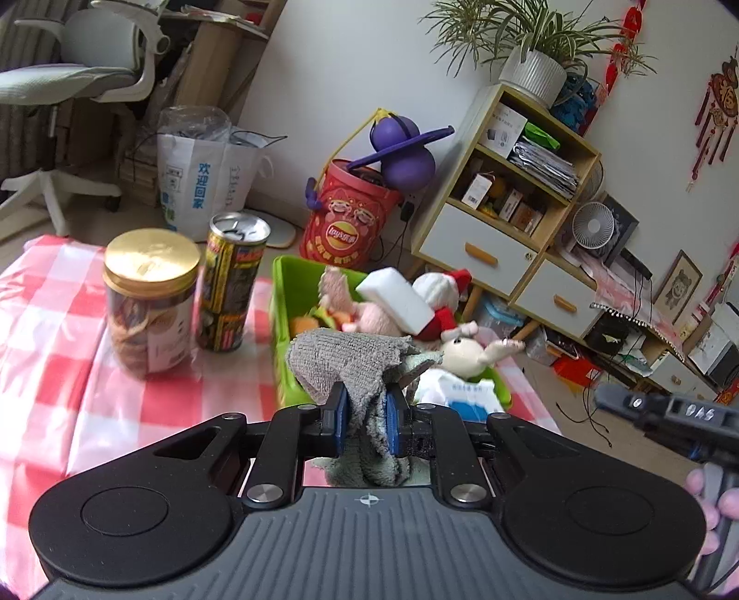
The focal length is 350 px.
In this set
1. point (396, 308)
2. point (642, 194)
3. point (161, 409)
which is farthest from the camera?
point (642, 194)

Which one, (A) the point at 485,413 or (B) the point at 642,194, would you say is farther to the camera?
(B) the point at 642,194

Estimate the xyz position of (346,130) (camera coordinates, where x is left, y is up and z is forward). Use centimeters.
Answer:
(8.1, 64.8, 111.4)

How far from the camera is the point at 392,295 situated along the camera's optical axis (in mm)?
340

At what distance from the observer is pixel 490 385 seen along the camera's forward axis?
0.282m

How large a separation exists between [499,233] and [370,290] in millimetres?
795

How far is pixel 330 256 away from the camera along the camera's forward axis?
3.672 ft

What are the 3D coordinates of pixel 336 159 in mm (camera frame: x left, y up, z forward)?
(111, 522, 1102)

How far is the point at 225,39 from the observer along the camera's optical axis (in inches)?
32.84

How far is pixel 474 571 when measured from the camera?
40mm

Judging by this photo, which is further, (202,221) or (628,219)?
(628,219)

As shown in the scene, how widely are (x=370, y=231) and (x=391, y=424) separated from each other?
3.370 ft

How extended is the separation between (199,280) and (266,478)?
1.018 feet

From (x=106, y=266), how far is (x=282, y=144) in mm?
1132

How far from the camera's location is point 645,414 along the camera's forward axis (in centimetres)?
17.3

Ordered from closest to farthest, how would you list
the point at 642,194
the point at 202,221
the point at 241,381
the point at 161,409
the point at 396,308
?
the point at 161,409 → the point at 241,381 → the point at 396,308 → the point at 202,221 → the point at 642,194

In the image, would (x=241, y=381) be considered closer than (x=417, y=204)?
Yes

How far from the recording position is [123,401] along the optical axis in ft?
0.745

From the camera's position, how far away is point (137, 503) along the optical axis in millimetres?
48

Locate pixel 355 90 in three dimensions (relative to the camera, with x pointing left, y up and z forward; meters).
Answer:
(0.045, 0.773, 1.029)

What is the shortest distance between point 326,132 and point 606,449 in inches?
62.46

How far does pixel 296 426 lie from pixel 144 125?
4.104ft

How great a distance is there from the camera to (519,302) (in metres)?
1.121
